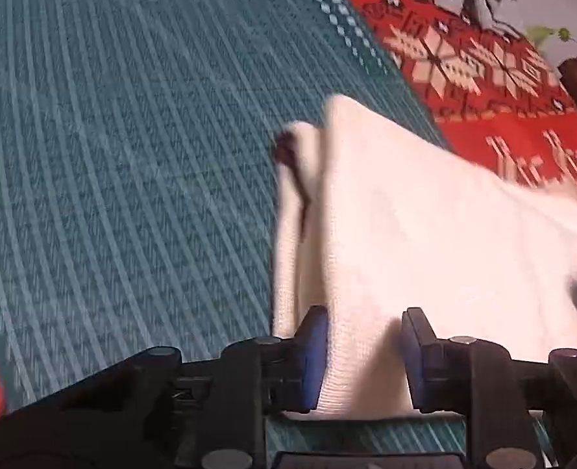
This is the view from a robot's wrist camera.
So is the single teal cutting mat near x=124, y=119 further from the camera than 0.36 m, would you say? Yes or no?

no

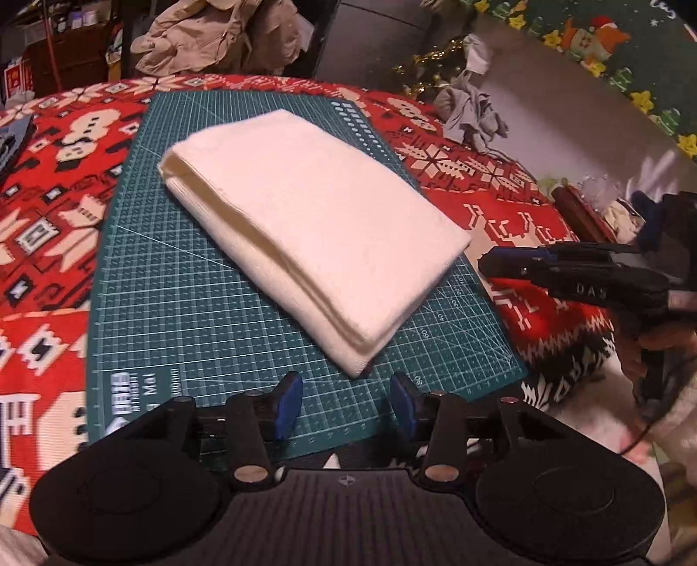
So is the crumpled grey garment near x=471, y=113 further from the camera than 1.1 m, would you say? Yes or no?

no

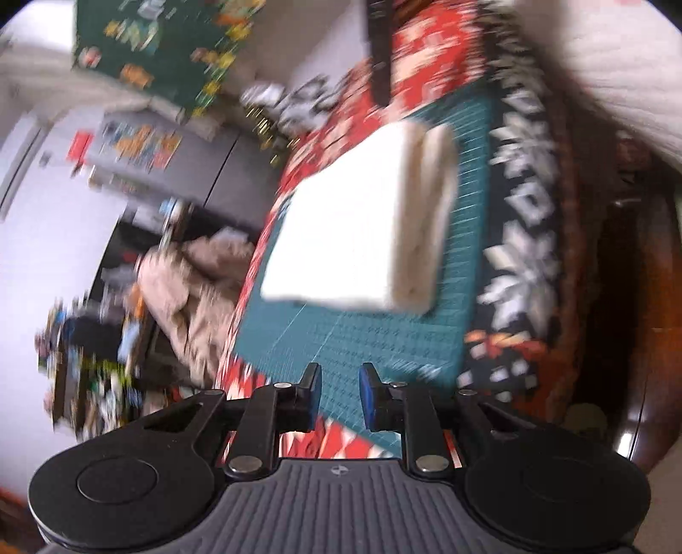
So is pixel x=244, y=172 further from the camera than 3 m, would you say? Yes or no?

no

